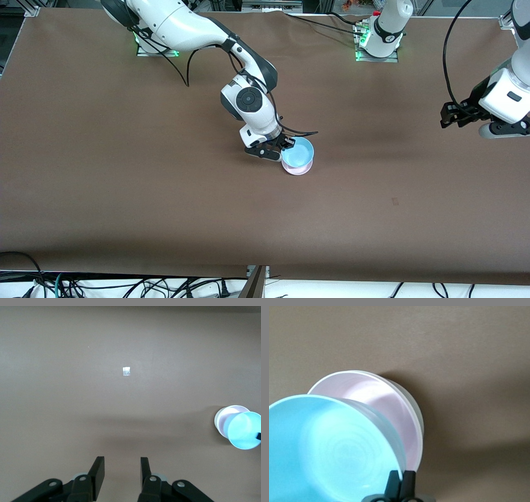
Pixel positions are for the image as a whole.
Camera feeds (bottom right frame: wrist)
<question>Pixel column 290, row 403 is how far from the camera (centimeters)? Number only.</question>
<answer>16.1</answer>
<question>At what distance from the camera does the blue bowl located at column 321, row 456 appear (centimeters)? Number only.</question>
<answer>19.3</answer>
<question>Is pixel column 345, row 420 less than 40 centimetres out from the lens? (yes/no)</question>
<answer>yes</answer>
<question>How far does the camera sit from pixel column 349, row 484 (centimeters)? Number only.</question>
<answer>19.3</answer>
<question>Of pixel column 278, row 466 and pixel column 353, row 310, which has the smaller depth?</question>
<answer>pixel column 278, row 466</answer>
<question>From this vantage point, how far off is pixel column 416, row 324 (centimeters)? Number only.</question>
<answer>23.0</answer>
